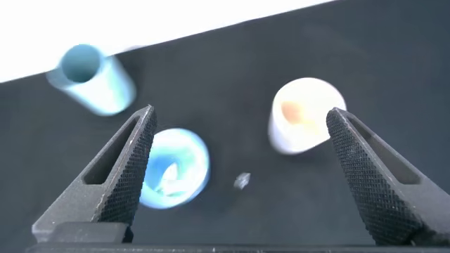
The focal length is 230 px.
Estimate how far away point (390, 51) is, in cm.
39.7
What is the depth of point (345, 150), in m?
0.101
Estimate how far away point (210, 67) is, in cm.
40.3
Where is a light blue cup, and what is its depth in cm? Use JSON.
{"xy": [169, 165], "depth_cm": 28.3}
